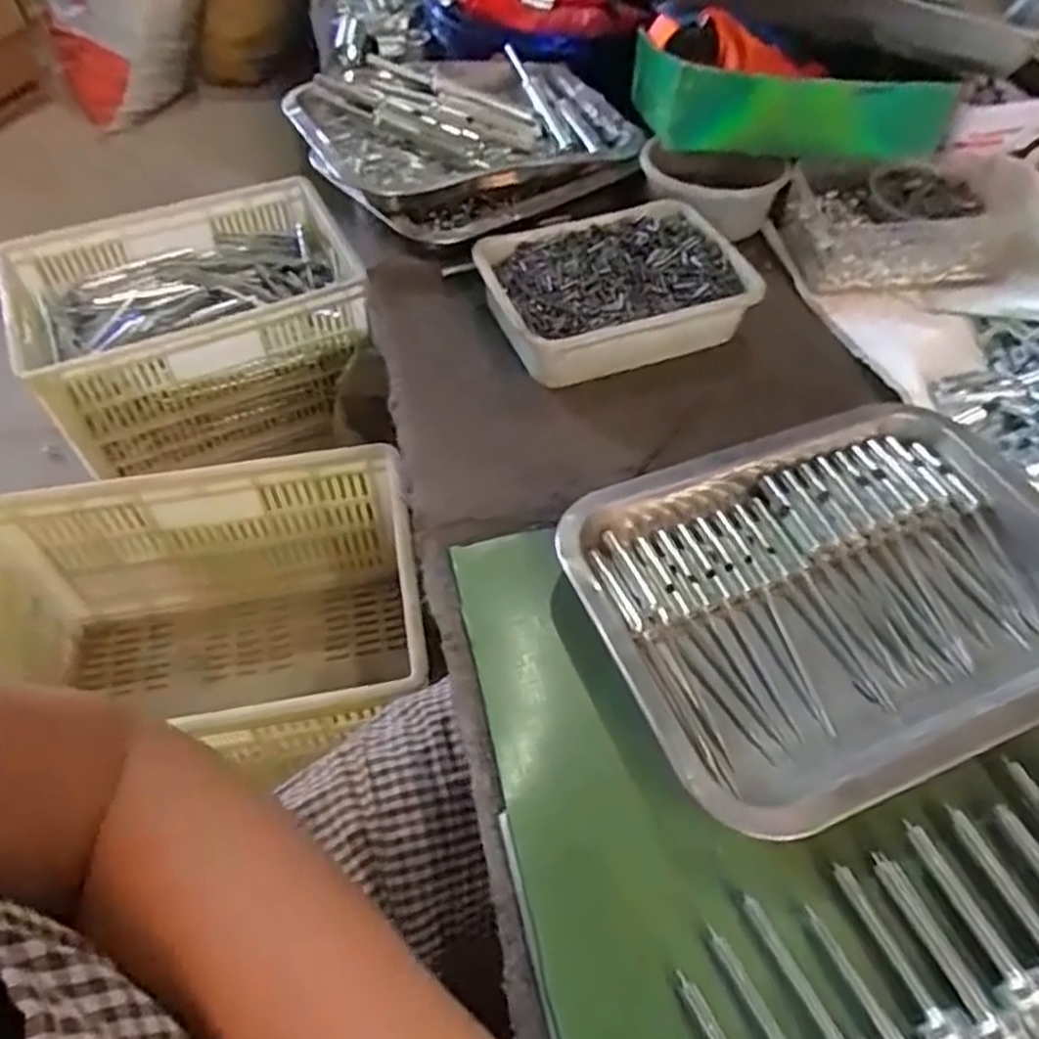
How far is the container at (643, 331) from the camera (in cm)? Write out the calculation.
Edges: (495, 320), (742, 255)
Actual size ~ 18.1 cm
Size in the image = sqrt((742 - 495)**2 + (320 - 255)**2) = 255 px
Focal length ~ 750 px
Depth = focal length * actual size / size in the image = 750 * 18.1 / 255 = 53.2 cm
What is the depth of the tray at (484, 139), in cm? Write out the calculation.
Edges: (295, 130), (644, 135)
Actual size ~ 29.4 cm
Size in the image = sqrt((644 - 295)**2 + (135 - 130)**2) = 349 px
Depth = focal length * actual size / size in the image = 750 * 29.4 / 349 = 63.2 cm
